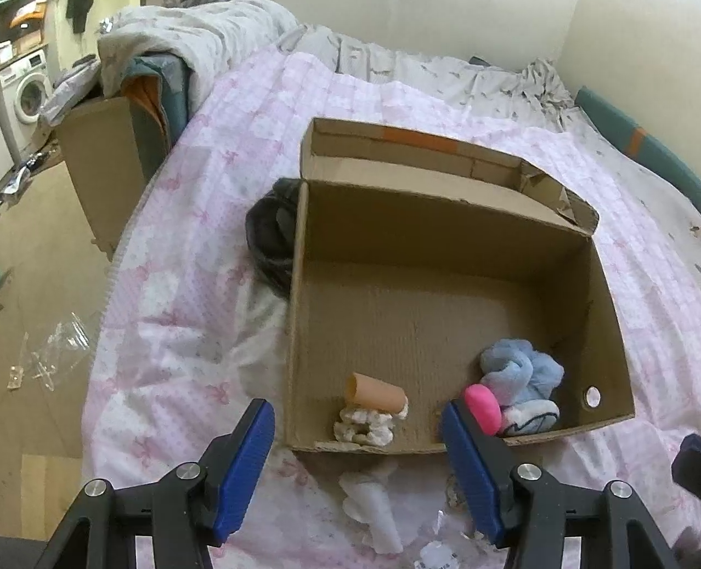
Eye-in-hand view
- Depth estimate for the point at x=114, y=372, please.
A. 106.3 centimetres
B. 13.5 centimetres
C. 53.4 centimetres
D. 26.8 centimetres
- D
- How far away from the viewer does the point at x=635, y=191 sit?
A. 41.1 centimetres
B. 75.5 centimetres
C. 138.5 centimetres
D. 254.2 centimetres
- B
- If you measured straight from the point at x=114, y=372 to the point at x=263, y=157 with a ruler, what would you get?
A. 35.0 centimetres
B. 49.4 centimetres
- A
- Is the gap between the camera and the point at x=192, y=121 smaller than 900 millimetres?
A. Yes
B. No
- A
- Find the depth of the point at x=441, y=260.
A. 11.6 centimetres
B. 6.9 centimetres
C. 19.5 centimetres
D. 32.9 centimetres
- D
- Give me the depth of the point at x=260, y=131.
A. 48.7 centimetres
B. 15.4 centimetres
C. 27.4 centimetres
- A
